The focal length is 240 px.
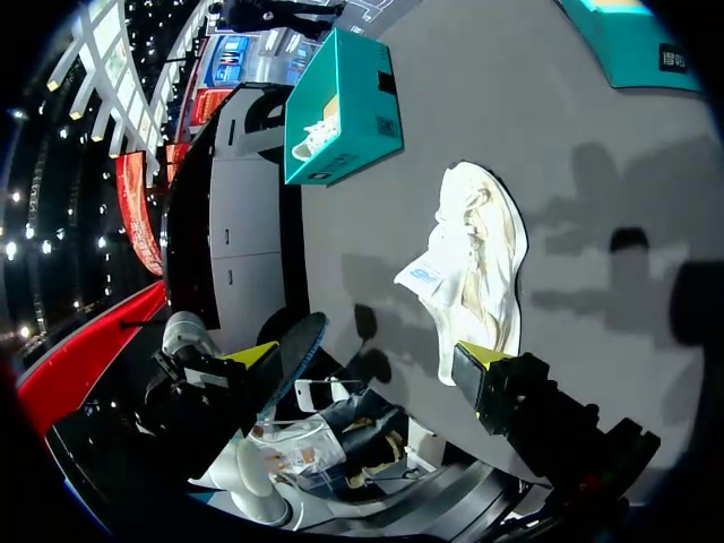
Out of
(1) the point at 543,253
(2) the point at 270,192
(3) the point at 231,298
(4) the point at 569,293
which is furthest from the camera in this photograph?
(2) the point at 270,192

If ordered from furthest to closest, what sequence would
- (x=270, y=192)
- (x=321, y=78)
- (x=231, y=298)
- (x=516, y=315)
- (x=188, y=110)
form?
1. (x=188, y=110)
2. (x=270, y=192)
3. (x=231, y=298)
4. (x=321, y=78)
5. (x=516, y=315)

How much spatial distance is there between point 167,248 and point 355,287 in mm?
2355

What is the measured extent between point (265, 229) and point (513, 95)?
259.5cm

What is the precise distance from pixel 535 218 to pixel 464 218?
10.3 centimetres

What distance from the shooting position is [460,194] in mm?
268

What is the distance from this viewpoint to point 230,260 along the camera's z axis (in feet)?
7.345

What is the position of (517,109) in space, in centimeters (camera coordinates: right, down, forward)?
(20.5, -20.6, 23.1)

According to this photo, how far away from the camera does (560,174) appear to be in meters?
0.207

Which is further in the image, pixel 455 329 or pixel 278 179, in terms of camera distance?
pixel 278 179

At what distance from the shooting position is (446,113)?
13.13 inches

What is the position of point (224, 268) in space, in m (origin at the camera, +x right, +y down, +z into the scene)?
(-1.500, 0.089, 2.205)

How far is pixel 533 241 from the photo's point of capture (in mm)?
254

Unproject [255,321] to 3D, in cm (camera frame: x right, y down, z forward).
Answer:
(-124.2, 68.3, 239.1)

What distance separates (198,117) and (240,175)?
421.7 centimetres

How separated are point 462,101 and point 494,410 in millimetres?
404

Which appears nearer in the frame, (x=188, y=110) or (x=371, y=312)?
(x=371, y=312)

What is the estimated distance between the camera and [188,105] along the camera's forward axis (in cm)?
381.3

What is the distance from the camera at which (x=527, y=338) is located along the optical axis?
0.266 meters

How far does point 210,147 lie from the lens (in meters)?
2.007

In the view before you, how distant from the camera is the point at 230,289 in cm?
224.1

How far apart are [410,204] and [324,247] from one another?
435 millimetres
